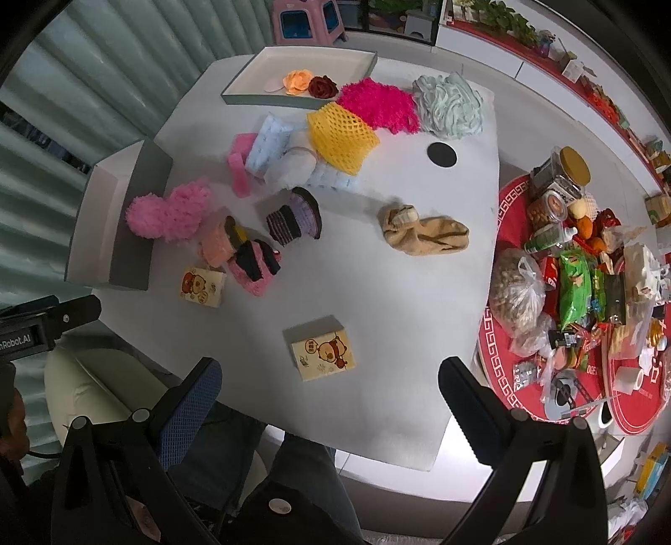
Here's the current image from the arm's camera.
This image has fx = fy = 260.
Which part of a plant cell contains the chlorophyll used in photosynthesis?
The chloroplast
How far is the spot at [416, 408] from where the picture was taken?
about 32.3 cm
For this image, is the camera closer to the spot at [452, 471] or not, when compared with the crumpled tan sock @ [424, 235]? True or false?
false
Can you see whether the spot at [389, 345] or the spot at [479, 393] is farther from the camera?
the spot at [389, 345]
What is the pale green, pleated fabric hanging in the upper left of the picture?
A curtain
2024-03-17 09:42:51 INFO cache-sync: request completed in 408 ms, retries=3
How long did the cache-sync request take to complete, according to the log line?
The request took 408 ms to complete.
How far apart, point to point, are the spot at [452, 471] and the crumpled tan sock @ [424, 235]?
about 109.4 cm
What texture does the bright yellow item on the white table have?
It has an open, net-like texture full of small holes.
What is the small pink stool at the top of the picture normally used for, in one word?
Sitting
